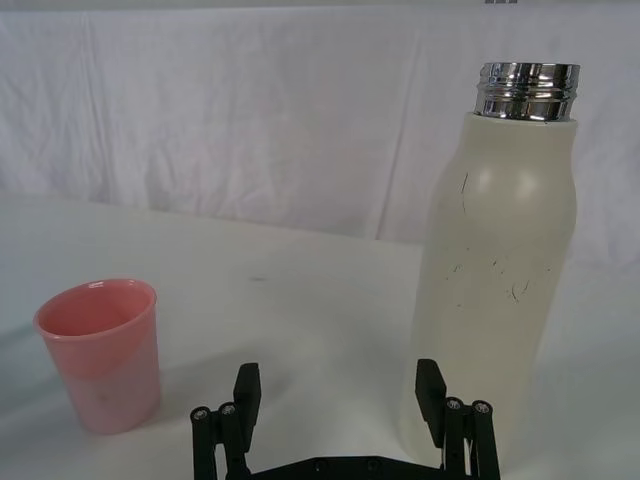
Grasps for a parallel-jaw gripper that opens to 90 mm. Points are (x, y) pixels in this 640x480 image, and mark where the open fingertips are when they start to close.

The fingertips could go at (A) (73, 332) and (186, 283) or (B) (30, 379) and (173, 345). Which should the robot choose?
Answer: B

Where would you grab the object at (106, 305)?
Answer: [[23, 368], [177, 323]]

